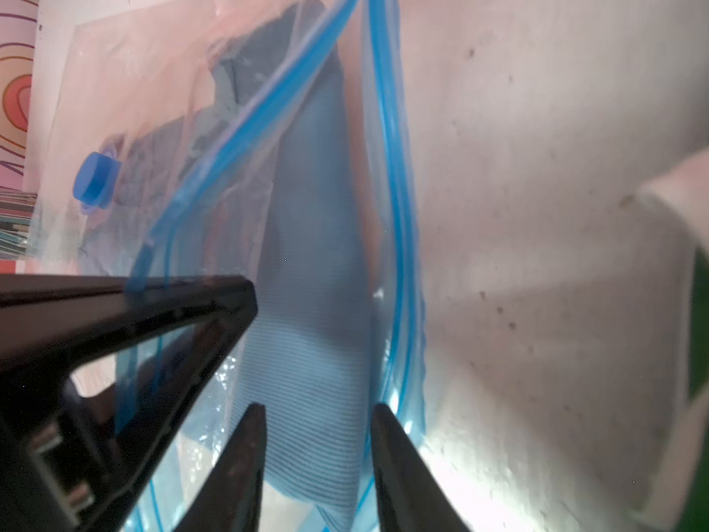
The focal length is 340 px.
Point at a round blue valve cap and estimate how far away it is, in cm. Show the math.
Position in the image: (94, 183)
Endpoints: (88, 207), (103, 153)
Size in the image = sqrt((103 - 88)**2 + (207 - 153)**2) = 56 px
Actual size ~ 3.7 cm
Distance from the camera = focal length * actual size / size in the image = 340 * 3.7 / 56 = 22.5 cm
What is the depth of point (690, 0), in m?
0.08
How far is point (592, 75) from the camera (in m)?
0.09
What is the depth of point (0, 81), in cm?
52.3
